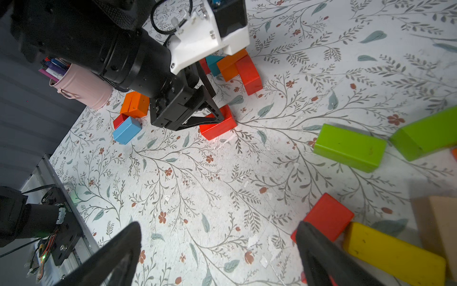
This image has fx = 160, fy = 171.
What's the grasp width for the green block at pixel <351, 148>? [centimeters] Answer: 3.7
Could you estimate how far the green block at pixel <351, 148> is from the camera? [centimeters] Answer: 17.8
